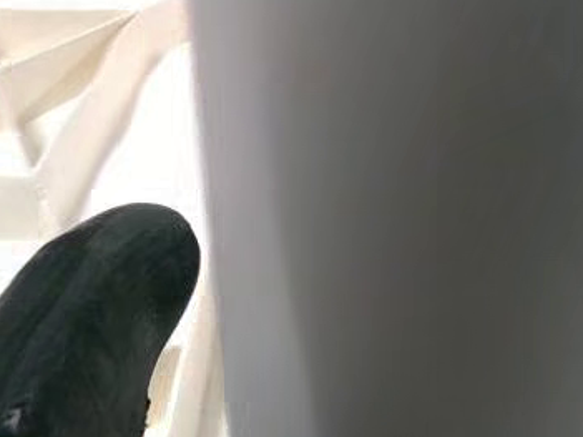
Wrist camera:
<question>What is the distance between the camera and the spot at [163, 215]?
(A) 9.0 cm (B) 5.5 cm</question>
<answer>A</answer>
<question>What is the distance between the camera and the spot at [52, 260]?
(A) 7.5 cm (B) 4.9 cm (C) 11.6 cm (D) 3.2 cm</question>
<answer>A</answer>
<question>What is the distance between the camera and the spot at [110, 281]?
(A) 12.6 cm (B) 7.3 cm</question>
<answer>B</answer>
<question>What is the distance between the camera and the spot at [151, 135]?
(A) 7.0 cm (B) 28.5 cm (C) 17.9 cm (D) 11.2 cm</question>
<answer>B</answer>
<question>What is the distance between the camera and the spot at [14, 427]?
(A) 1.8 cm (B) 5.8 cm (C) 3.3 cm (D) 1.0 cm</question>
<answer>B</answer>
<question>What is the distance between the camera and the spot at [12, 153]?
(A) 3.5 cm (B) 7.0 cm (C) 13.7 cm (D) 27.2 cm</question>
<answer>D</answer>
